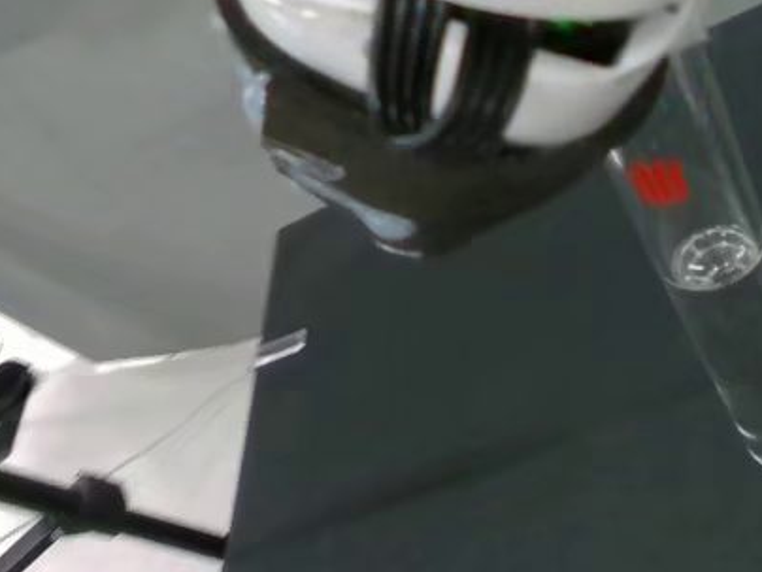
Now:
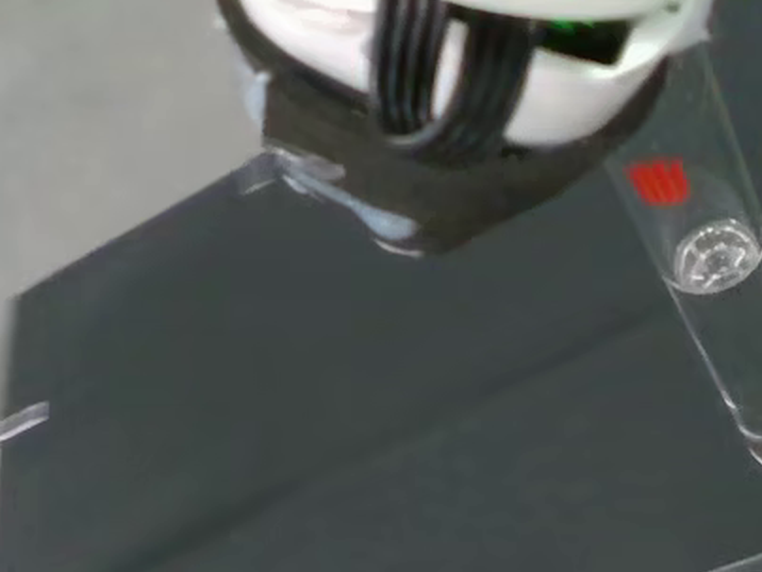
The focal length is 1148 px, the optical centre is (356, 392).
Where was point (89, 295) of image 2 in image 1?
[351, 234]
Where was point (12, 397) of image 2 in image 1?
[271, 323]
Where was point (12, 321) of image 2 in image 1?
[277, 250]
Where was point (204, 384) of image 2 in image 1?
[468, 330]
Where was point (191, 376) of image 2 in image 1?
[454, 322]
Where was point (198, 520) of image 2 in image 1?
[456, 461]
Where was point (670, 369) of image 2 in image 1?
out of view
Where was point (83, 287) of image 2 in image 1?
[345, 226]
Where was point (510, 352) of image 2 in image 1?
out of view
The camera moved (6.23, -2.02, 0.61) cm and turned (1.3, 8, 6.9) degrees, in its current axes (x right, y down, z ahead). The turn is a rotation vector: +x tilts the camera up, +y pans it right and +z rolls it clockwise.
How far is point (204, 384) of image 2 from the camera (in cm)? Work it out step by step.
Same point in image 1: (468, 330)
Lens distortion: small
Corrected for the turn = (468, 330) rotated by (-1.3, -8, -6.9) degrees = (301, 353)
Shift in x = 301 - 204 = 97 px
Pixels from centre = 301 - 356 = -55 px
Depth = (focal length * move right - pixels from centre * move ahead) / shift = (1148 * 6.23 - (-55) * 0.61) / 97 = (7152.04 - (-33.55)) / 97 = 7185.59 / 97 = 74.1 cm
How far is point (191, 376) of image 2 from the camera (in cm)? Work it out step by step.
Same point in image 1: (454, 322)
Lens distortion: small
Corrected for the turn = (454, 322) rotated by (-1.3, -8, -6.9) degrees = (286, 347)
Shift in x = 286 - 191 = 95 px
Pixels from centre = 286 - 356 = -70 px
Depth = (focal length * move right - pixels from centre * move ahead) / shift = (1148 * 6.23 - (-70) * 0.61) / 95 = (7152.04 - (-42.7)) / 95 = 7194.74 / 95 = 75.7 cm
